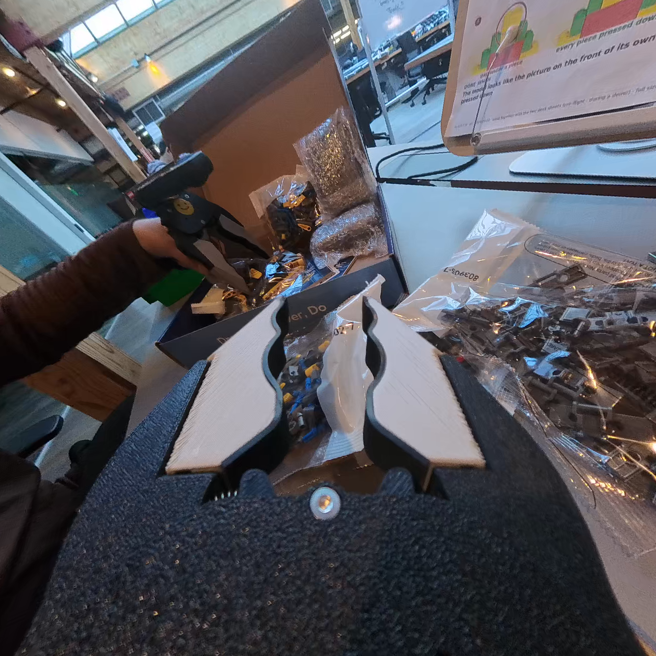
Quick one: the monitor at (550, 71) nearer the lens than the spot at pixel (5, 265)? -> Yes.
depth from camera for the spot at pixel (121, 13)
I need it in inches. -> 182.7 inches.
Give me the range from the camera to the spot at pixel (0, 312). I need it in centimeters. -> 38.5 centimeters.
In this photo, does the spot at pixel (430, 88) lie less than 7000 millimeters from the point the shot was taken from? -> Yes.
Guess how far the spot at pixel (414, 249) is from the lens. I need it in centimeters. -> 35.3 centimeters.
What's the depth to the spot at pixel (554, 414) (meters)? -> 0.152 meters.
